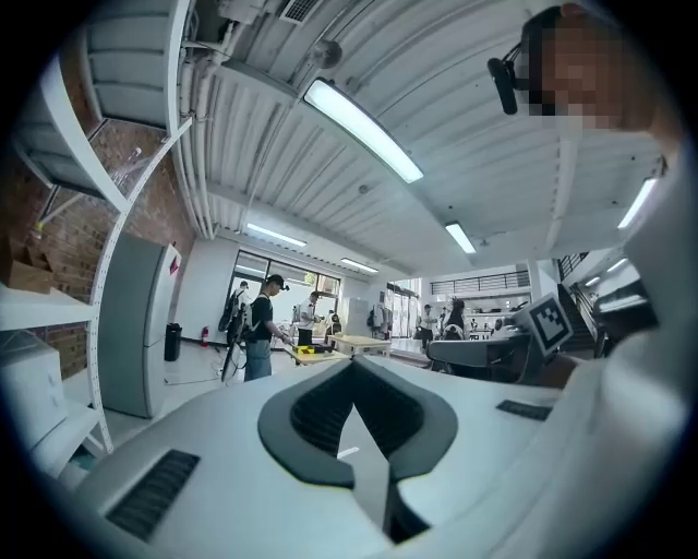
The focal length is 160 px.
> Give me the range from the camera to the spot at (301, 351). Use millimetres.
1686 millimetres from the camera.
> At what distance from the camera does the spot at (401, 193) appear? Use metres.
Roughly 2.083 metres.
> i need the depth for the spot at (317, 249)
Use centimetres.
Somewhere near 438.8 centimetres.
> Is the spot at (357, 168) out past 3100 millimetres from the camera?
nope
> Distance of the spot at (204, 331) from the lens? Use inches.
111.8 inches or so.
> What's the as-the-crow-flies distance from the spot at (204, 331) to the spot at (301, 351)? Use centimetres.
approx 297.1 centimetres
